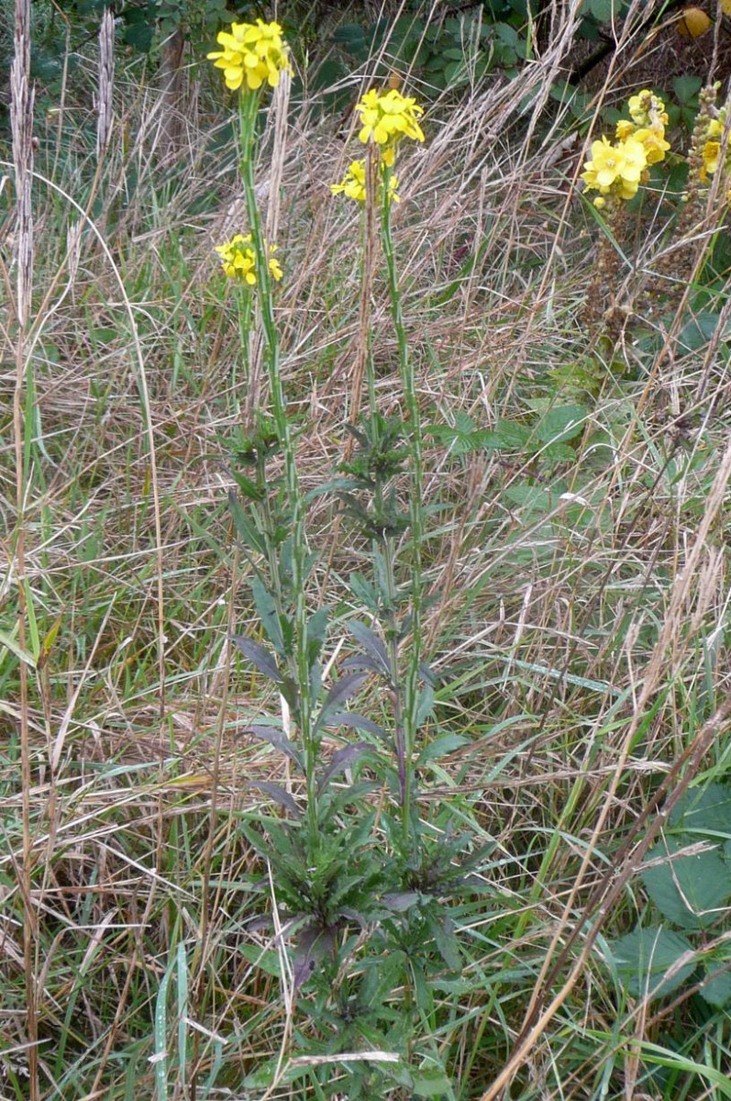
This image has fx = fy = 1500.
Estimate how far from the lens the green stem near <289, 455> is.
81 centimetres.
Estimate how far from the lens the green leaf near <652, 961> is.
97 centimetres.
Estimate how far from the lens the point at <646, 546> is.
131 centimetres.
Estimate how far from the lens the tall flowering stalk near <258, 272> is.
77 centimetres.
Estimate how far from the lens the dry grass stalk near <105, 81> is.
106 centimetres.
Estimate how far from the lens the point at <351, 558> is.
136 centimetres.
